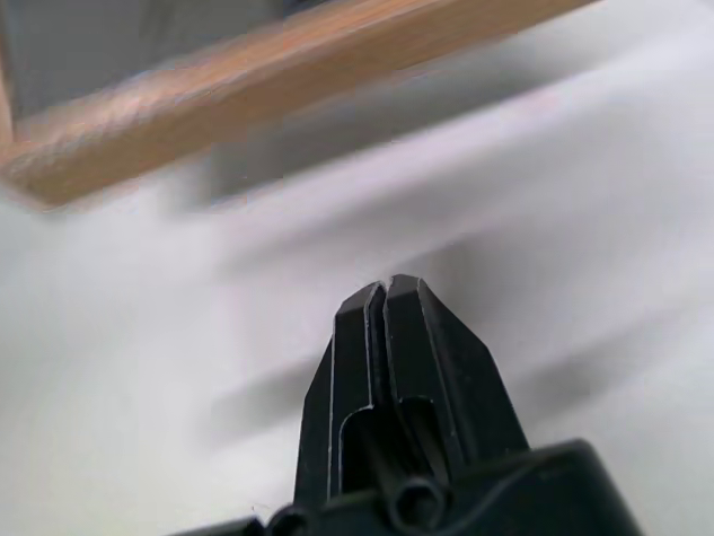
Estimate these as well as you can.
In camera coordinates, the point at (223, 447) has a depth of 0.129 metres.
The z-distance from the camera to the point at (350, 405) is 0.068 metres.
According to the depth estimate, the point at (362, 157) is 0.155 metres from the camera.
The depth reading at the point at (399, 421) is 0.066 metres.
